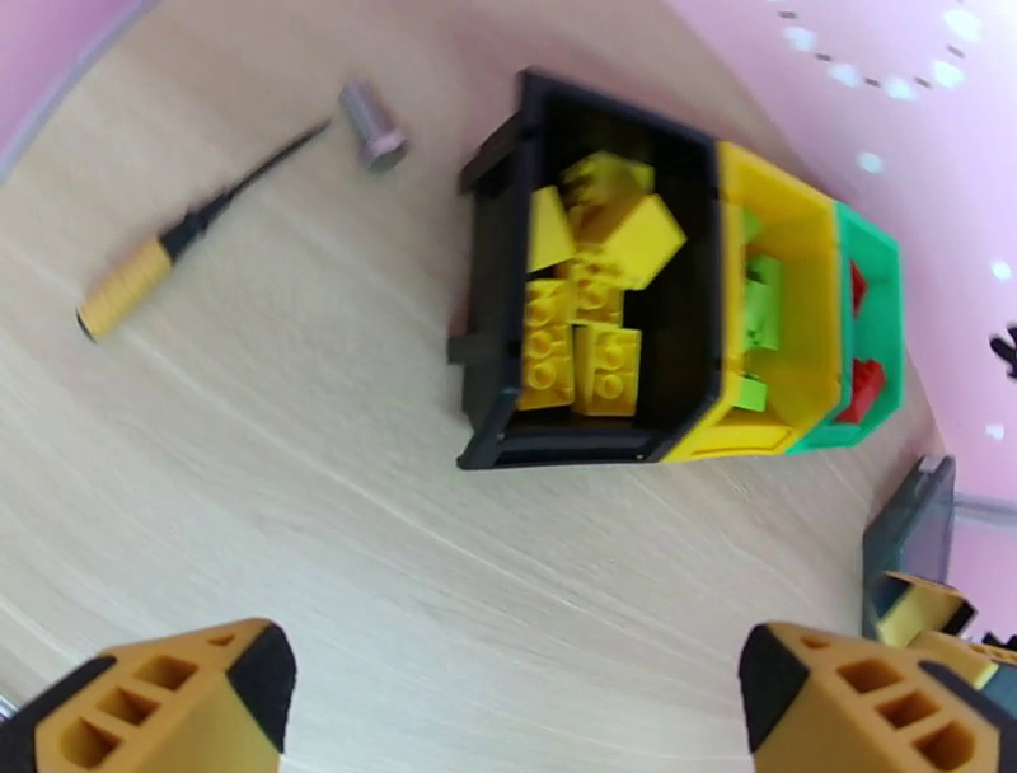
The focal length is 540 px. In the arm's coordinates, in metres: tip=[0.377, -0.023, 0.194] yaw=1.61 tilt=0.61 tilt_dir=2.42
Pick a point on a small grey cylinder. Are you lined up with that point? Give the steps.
Small grey cylinder: pixel (371, 123)
Spot straight below the gripper: (351, 475)
Error right in the picture ≈ 0.002 m
Error up in the picture ≈ 0.176 m
Picture right, in the arm's axes = (cos(yaw), sin(yaw)) = (cos(1.61), sin(1.61)) = (-0.039, 0.999)
Picture up, in the arm's axes = (-sin(yaw), cos(yaw)) = (-0.999, -0.039)
Move = error right × picture right + error up × picture up = 0.002 × (-0.039, 0.999) + 0.176 × (-0.999, -0.039) = (-0.176, -0.005) m
Target = tip + move = (0.377, -0.023) + (-0.176, -0.005) = (0.201, -0.028) m
Length of the move = √((-0.176)² + (-0.005)²) = 0.176 m
Lined up (within 0.02 m)? 0.176 ≥ 0.02, so no
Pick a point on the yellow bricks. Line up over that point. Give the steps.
Yellow bricks: pixel (591, 318)
Spot straight below the gripper: (351, 475)
Error right in the picture ≈ 0.124 m
Error up in the picture ≈ 0.080 m
Picture right, in the arm's axes = (cos(yaw), sin(yaw)) = (cos(1.61), sin(1.61)) = (-0.039, 0.999)
Picture up, in the arm's axes = (-sin(yaw), cos(yaw)) = (-0.999, -0.039)
Move = error right × picture right + error up × picture up = 0.124 × (-0.039, 0.999) + 0.080 × (-0.999, -0.039) = (-0.085, 0.121) m
Target = tip + move = (0.377, -0.023) + (-0.085, 0.121) = (0.292, 0.098) m
Length of the move = √((-0.085)² + 0.121²) = 0.148 m
Lined up already (within 0.02 m)? 0.148 ≥ 0.02, so no
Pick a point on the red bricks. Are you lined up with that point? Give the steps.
Red bricks: pixel (865, 382)
Spot straight below the gripper: (351, 475)
Error right in the picture ≈ 0.356 m
Error up in the picture ≈ 0.047 m
Picture right, in the arm's axes = (cos(yaw), sin(yaw)) = (cos(1.61), sin(1.61)) = (-0.039, 0.999)
Picture up, in the arm's axes = (-sin(yaw), cos(yaw)) = (-0.999, -0.039)
Move = error right × picture right + error up × picture up = 0.356 × (-0.039, 0.999) + 0.047 × (-0.999, -0.039) = (-0.061, 0.354) m
Target = tip + move = (0.377, -0.023) + (-0.061, 0.354) = (0.316, 0.331) m
Length of the move = √((-0.061)² + 0.354²) = 0.359 m
Lined up (within 0.02 m)? 0.359 ≥ 0.02, so no
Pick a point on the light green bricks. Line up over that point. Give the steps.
Light green bricks: pixel (760, 299)
Spot straight below the gripper: (351, 475)
Error right in the picture ≈ 0.248 m
Error up in the picture ≈ 0.100 m
Picture right, in the arm's axes = (cos(yaw), sin(yaw)) = (cos(1.61), sin(1.61)) = (-0.039, 0.999)
Picture up, in the arm's axes = (-sin(yaw), cos(yaw)) = (-0.999, -0.039)
Move = error right × picture right + error up × picture up = 0.248 × (-0.039, 0.999) + 0.100 × (-0.999, -0.039) = (-0.110, 0.244) m
Target = tip + move = (0.377, -0.023) + (-0.110, 0.244) = (0.267, 0.221) m
Length of the move = √((-0.110)² + 0.244²) = 0.268 m
Lined up already (within 0.02 m)? 0.268 ≥ 0.02, so no
